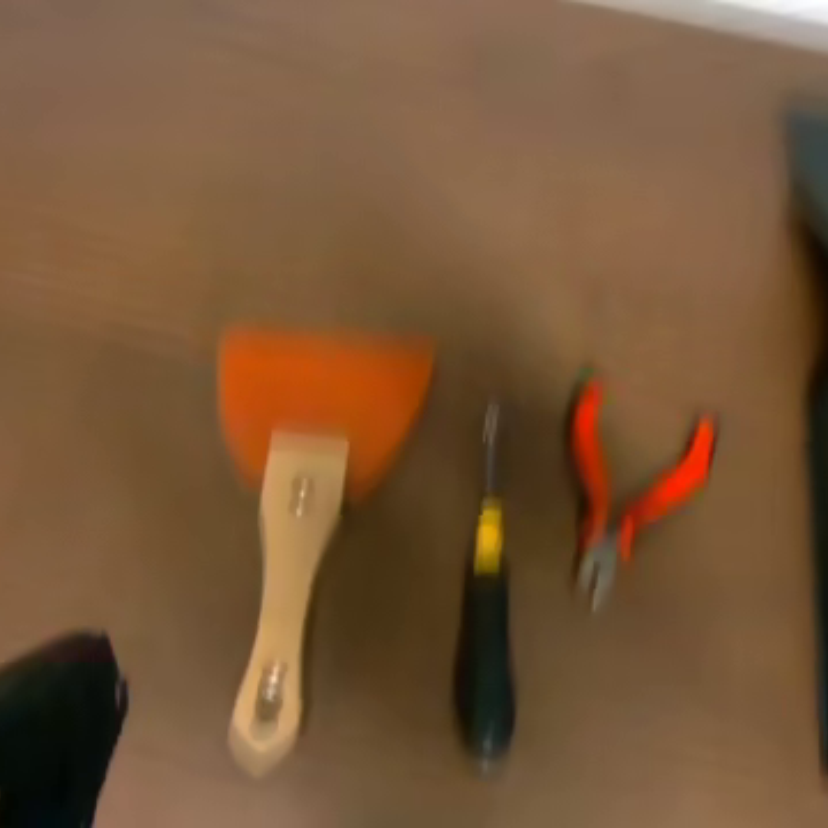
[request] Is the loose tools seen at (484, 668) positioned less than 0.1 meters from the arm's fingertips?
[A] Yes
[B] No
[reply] [B]
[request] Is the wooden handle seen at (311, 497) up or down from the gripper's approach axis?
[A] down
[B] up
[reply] [A]
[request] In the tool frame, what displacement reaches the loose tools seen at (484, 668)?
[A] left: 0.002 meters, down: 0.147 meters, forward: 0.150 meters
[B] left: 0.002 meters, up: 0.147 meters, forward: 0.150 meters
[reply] [A]
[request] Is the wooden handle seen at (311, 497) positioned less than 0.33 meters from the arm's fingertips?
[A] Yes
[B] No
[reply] [A]
